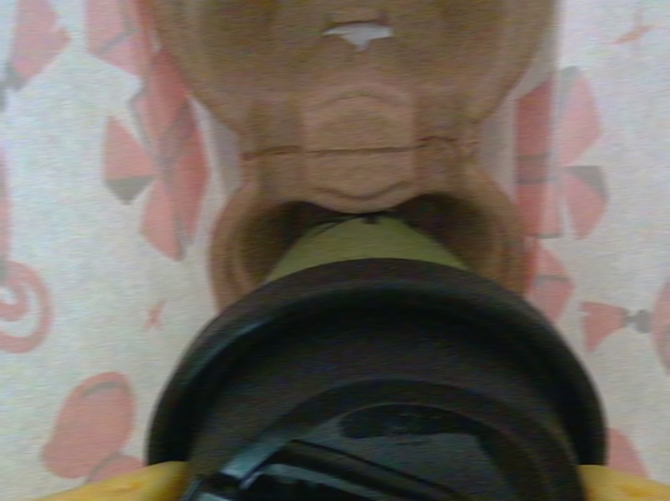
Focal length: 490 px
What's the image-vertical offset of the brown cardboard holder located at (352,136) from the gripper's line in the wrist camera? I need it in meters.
Up by 0.056 m.
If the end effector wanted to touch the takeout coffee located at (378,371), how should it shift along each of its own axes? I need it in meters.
Left by 0.000 m / up by 0.033 m / back by 0.011 m.
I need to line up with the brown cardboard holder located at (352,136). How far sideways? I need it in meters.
Left by 0.009 m.
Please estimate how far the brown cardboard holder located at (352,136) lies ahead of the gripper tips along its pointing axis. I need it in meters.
0.080 m.
